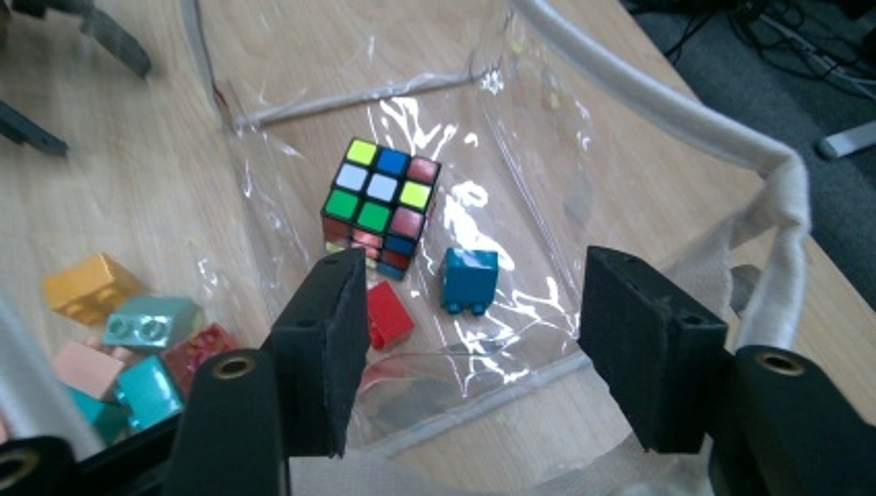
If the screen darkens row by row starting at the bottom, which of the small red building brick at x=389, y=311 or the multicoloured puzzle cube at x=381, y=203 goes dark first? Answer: the small red building brick
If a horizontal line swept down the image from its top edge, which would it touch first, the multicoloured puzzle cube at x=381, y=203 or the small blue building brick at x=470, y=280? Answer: the multicoloured puzzle cube
